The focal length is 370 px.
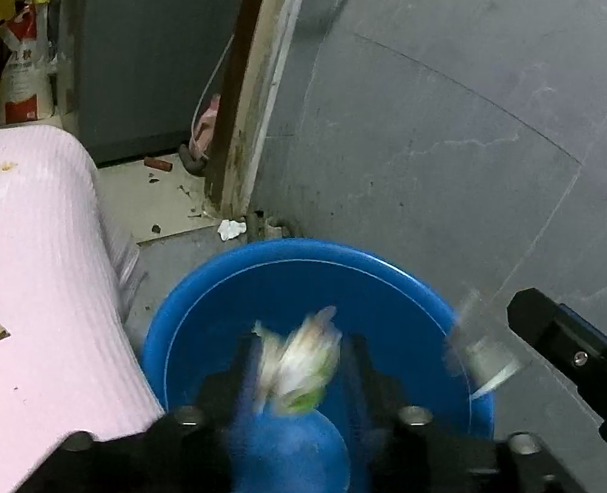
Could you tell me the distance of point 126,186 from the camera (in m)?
1.016

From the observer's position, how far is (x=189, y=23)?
89.8 cm

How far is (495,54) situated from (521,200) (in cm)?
23.9

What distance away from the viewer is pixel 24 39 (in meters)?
0.936

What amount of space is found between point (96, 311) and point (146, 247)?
0.788 meters

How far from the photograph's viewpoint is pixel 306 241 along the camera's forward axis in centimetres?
34.5

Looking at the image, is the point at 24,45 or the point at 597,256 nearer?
the point at 597,256

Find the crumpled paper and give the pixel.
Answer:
(296,366)

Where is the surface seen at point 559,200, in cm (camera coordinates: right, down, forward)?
(38.8, -7.1, 46.5)

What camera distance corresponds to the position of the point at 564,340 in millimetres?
102

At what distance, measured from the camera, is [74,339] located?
0.121 meters

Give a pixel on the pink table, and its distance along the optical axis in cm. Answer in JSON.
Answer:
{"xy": [10, 229], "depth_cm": 14.9}

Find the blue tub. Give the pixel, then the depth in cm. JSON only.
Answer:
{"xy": [235, 284], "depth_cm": 31.5}

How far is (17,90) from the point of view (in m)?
1.033

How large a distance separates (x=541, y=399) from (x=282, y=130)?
2.692 feet

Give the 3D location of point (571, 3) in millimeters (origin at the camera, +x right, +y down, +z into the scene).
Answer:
(396, -358, 352)

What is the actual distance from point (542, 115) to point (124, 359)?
0.591 m

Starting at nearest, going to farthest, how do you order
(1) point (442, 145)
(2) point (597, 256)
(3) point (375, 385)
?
(3) point (375, 385), (2) point (597, 256), (1) point (442, 145)

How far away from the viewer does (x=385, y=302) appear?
0.352 meters

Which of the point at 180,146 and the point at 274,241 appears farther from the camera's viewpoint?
the point at 180,146
